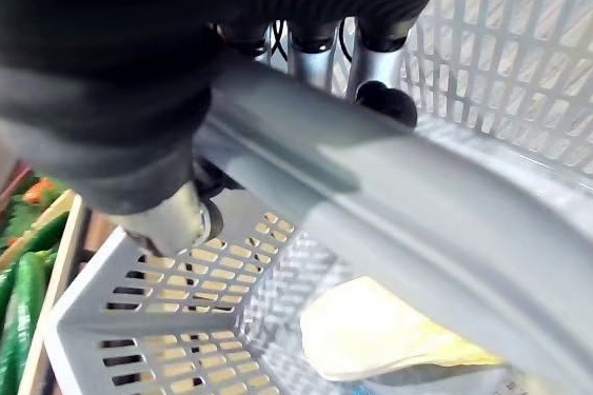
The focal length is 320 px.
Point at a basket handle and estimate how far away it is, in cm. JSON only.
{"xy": [364, 176], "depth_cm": 6.6}
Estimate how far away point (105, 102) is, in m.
0.053
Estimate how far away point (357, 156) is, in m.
0.067
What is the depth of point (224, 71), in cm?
8.0
